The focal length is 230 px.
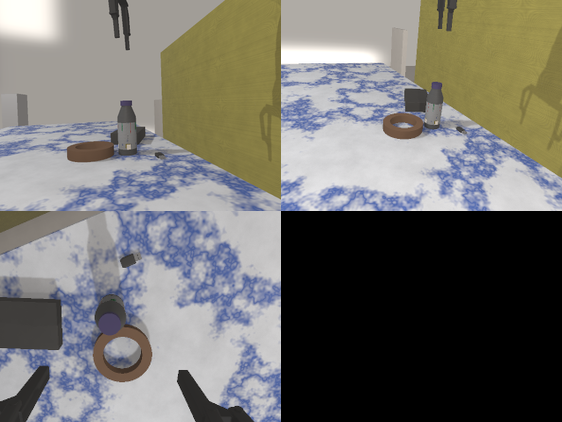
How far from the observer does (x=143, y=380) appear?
472 mm

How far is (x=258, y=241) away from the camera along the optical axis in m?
0.438

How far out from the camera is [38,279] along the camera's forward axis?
40.9 cm

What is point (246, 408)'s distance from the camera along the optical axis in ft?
1.679

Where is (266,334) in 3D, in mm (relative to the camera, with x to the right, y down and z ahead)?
(247, 39, 477)

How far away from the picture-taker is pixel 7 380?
1.449 feet

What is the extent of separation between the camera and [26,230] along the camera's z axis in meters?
1.175

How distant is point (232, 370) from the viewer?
488 millimetres

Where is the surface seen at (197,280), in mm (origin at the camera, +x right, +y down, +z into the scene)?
(101, -62, 440)

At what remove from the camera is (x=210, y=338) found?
1.533ft

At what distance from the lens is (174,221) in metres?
0.415
